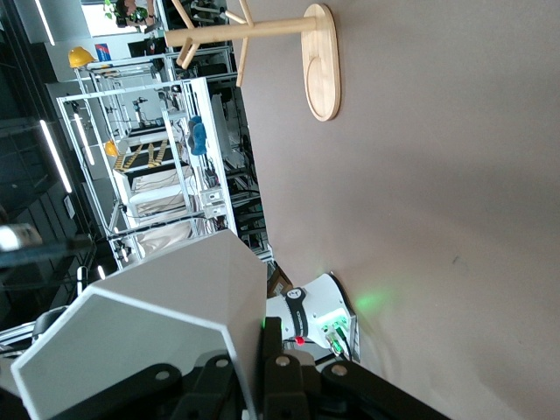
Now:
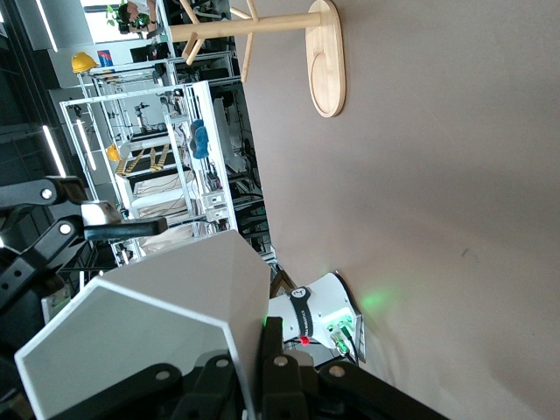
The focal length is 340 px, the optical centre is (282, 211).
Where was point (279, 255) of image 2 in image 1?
[276, 253]
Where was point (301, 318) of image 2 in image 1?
[296, 318]
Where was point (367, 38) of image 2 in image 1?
[362, 45]
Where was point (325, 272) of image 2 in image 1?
[320, 272]
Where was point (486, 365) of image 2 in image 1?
[474, 369]
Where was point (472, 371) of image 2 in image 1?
[461, 374]
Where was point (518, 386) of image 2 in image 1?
[505, 390]
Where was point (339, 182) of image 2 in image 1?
[335, 185]
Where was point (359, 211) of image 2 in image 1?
[353, 214]
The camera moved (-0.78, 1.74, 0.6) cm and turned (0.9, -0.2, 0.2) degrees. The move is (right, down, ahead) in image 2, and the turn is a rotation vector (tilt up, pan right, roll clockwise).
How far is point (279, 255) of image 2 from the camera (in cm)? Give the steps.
Match in image 1: (276, 253)
Lens distortion: small
Without the rotation = (276, 253) rotated by (-0.9, 0.2, -0.2) degrees = (277, 258)
Disparity in y = 258 - 255 = 3 px, too small to triangulate
Depth ≈ 153.2 cm
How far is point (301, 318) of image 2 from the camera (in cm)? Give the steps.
Match in image 1: (296, 318)
Lens distortion: small
Without the rotation = (296, 318) rotated by (-0.9, 0.2, -0.2) degrees = (298, 324)
Disparity in y = 324 - 318 = 6 px, too small to triangulate
Depth ≈ 83.7 cm
